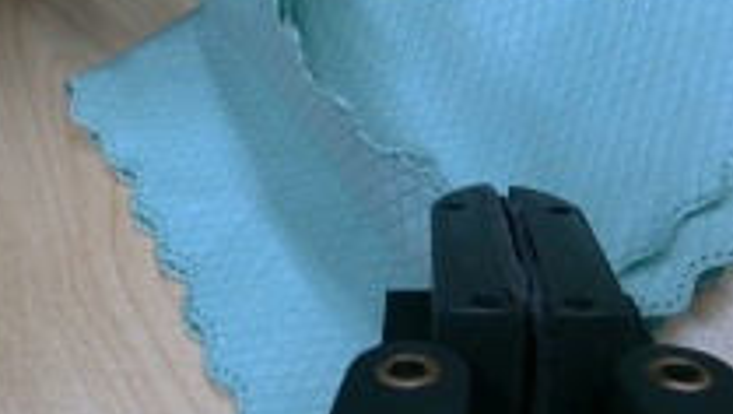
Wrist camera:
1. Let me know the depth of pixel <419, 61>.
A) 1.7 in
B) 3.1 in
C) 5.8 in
C
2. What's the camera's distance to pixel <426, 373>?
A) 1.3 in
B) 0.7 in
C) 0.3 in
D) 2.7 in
D
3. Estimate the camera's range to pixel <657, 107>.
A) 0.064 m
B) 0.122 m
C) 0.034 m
B
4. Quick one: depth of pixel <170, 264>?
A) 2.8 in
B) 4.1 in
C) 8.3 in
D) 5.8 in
D
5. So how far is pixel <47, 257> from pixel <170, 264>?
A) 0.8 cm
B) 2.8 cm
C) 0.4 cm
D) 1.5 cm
B
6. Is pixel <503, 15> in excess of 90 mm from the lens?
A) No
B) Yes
B
